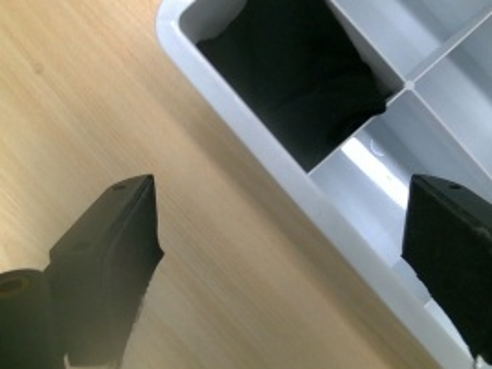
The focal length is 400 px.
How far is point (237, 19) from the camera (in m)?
0.18
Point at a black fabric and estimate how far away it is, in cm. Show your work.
Location: (283, 55)
Opposite edges: (246, 3), (349, 133)
Size in pixels = sqrt((349 - 246)^2 + (133 - 3)^2) = 166 px
Physical size ≈ 7.0 cm
Distance = focal length * physical size / size in pixels = 400 * 7.0 / 166 = 16.9 cm
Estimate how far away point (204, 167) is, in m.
0.22
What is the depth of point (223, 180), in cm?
22.2
